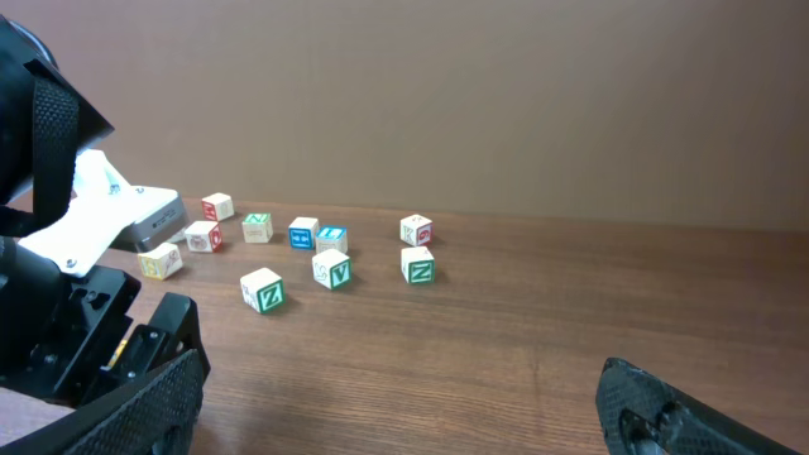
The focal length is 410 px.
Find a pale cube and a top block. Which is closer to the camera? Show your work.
Pale cube: pixel (262, 283), depth ≈ 40.5 cm
Top block: pixel (413, 226), depth ≈ 52.6 cm
Depths: 40.5 < 52.6
Closer: pale cube
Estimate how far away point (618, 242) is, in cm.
55.4
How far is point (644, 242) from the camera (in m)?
0.555
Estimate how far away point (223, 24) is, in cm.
55.9
